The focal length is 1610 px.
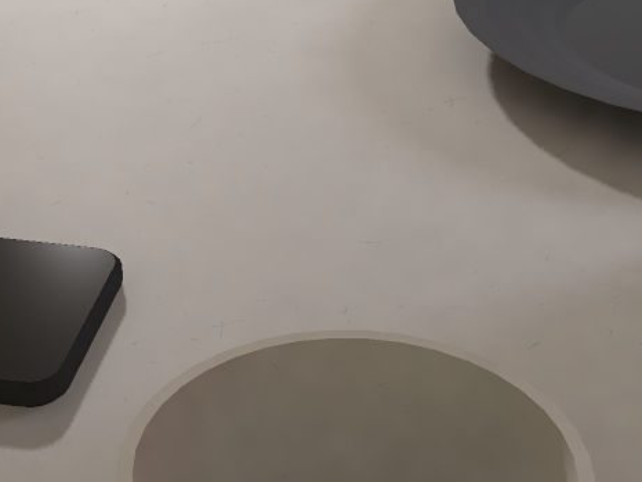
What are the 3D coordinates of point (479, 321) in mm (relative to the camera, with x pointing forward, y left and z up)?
(485, -48, -24)

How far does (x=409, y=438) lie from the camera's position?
33.8 centimetres

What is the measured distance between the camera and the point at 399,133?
1.930ft

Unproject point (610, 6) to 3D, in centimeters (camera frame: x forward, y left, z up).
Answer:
(68.0, -12.1, 9.8)

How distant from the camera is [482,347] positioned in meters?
0.47

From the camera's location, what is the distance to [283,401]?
1.097 ft

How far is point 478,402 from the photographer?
327 mm

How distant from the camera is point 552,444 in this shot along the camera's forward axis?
31.0 cm

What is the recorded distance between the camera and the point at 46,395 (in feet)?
1.45

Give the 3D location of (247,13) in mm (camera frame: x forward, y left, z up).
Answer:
(679, 31, 96)

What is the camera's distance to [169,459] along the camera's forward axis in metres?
0.32

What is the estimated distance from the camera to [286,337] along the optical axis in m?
0.33
